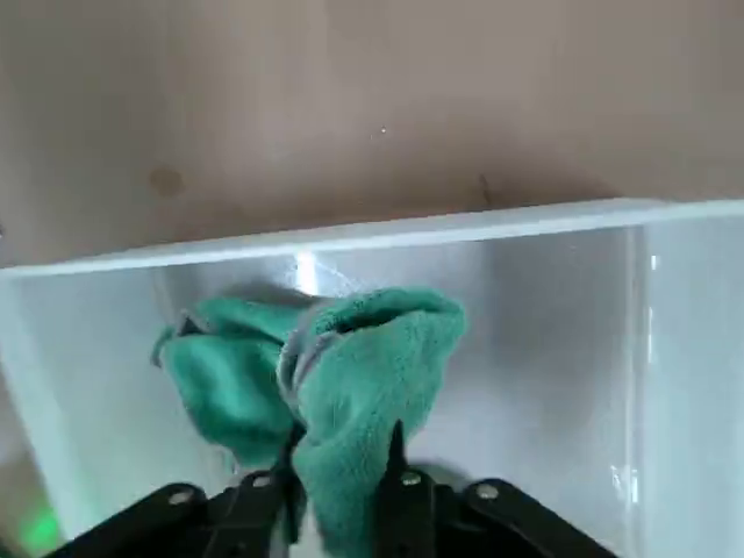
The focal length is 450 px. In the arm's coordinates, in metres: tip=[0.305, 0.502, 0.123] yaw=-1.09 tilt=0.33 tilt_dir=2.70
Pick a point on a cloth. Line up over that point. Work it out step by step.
Cloth: pixel (352, 365)
Where the gripper would land: (348, 438)
Error right in the picture ≈ 0.007 m
Error up in the picture ≈ 0.037 m
Picture right, in the arm's axes = (cos(yaw), sin(yaw)) = (cos(-1.09), sin(-1.09)) = (0.462, -0.887)
Picture up, in the arm's axes = (-sin(yaw), cos(yaw)) = (0.887, 0.462)
Move = error right * picture right + error up * picture up = 0.007 * (0.462, -0.887) + 0.037 * (0.887, 0.462) = (0.036, 0.011) m
Goal = tip + move = (0.305, 0.502) + (0.036, 0.011) = (0.341, 0.513) m
Length of the move = sqrt(0.036^2 + 0.011^2) = 0.038 m
Lined up already (within 0.02 m)? 0.038 >= 0.02, so no
